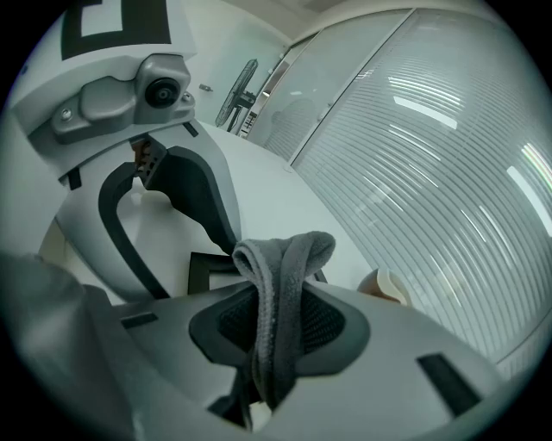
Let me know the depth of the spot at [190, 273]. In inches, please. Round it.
3

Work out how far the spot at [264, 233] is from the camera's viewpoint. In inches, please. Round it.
7

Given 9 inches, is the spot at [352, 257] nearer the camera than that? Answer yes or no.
no

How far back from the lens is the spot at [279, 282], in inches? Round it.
3

